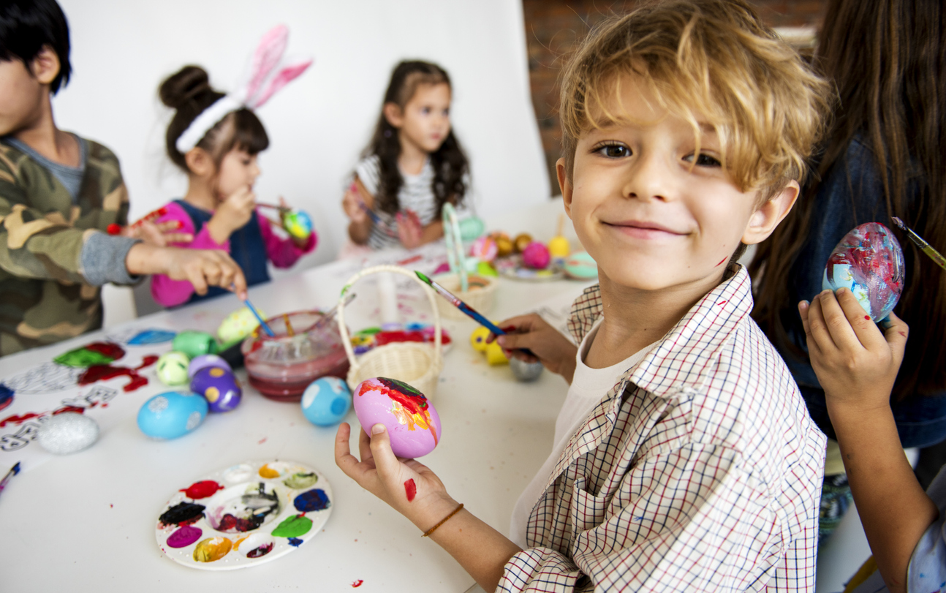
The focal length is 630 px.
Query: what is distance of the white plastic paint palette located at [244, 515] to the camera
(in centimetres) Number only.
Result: 51.6
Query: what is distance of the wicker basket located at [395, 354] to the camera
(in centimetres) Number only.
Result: 68.8
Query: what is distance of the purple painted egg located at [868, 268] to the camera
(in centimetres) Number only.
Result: 47.9
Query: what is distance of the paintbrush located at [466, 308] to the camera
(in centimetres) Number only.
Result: 62.7
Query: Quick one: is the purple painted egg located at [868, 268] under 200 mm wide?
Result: yes
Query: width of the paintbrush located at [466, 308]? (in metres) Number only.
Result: 0.010
